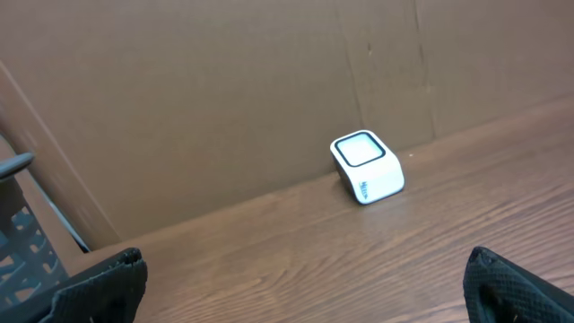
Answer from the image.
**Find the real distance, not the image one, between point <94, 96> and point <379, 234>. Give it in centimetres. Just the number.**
61.4

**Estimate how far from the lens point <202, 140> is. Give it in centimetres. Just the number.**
63.7

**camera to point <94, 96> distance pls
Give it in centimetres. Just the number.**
60.0

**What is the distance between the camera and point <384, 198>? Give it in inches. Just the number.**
19.7

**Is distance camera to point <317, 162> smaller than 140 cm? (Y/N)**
Y

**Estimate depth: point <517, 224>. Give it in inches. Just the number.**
14.3

